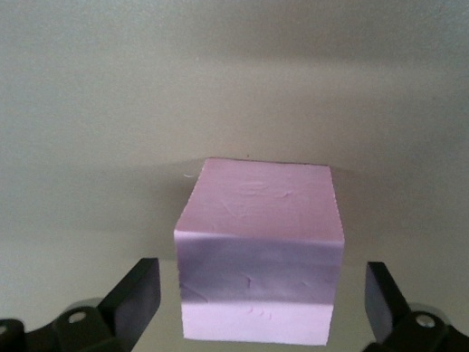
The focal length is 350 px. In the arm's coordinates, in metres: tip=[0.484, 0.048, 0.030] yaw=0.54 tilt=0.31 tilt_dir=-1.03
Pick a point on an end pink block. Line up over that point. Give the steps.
End pink block: at (259, 238)
Going straight down, the gripper lands at: (263, 279)
Gap right in the picture ≈ 0.002 m
Gap up in the picture ≈ 0.040 m
Picture right, in the arm's axes = (cos(yaw), sin(yaw)) = (cos(0.54), sin(0.54)) = (0.858, 0.514)
Picture up, in the arm's axes = (-sin(yaw), cos(yaw)) = (-0.514, 0.858)
Move = gap right × picture right + gap up × picture up = 0.002 × (0.858, 0.514) + 0.040 × (-0.514, 0.858) = (-0.019, 0.035) m
New position = tip + move = (0.484, 0.048) + (-0.019, 0.035) = (0.465, 0.083) m
Length of the move = √((-0.019)² + 0.035²) = 0.040 m
Lined up before the move (within 0.02 m)? 0.040 ≥ 0.02, so no
